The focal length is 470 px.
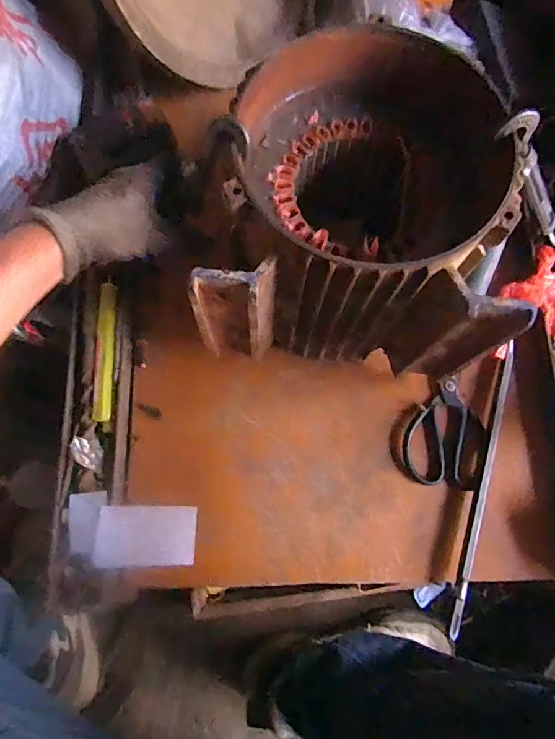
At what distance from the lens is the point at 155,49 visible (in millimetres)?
545

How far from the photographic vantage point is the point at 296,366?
55.1 centimetres

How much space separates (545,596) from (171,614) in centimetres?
51.3

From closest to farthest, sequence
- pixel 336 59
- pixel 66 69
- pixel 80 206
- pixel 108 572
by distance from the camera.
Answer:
pixel 80 206 → pixel 336 59 → pixel 108 572 → pixel 66 69

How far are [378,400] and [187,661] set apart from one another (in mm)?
462

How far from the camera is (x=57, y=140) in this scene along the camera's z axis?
22.62 inches

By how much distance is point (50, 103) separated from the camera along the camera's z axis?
56.9 cm

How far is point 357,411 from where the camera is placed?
0.535m

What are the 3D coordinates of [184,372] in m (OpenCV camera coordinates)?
(-0.111, 0.004, 0.558)

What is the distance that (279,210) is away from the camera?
1.368 ft

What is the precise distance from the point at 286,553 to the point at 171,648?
0.957 feet

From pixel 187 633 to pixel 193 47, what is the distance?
2.540ft

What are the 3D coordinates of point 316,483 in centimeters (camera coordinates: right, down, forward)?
(4.4, 12.8, 52.4)

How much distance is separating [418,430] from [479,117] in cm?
32.2

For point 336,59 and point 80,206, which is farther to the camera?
point 336,59

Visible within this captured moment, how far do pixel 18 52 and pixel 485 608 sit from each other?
92.4 cm

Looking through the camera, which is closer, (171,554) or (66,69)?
(171,554)

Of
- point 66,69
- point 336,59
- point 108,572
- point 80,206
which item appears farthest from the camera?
point 66,69

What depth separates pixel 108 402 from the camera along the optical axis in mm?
523

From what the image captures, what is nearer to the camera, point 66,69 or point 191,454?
point 191,454

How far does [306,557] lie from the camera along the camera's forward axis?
0.505 meters

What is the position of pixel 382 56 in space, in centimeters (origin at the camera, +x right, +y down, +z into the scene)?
(9.2, -27.4, 40.8)

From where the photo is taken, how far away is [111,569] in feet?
1.613
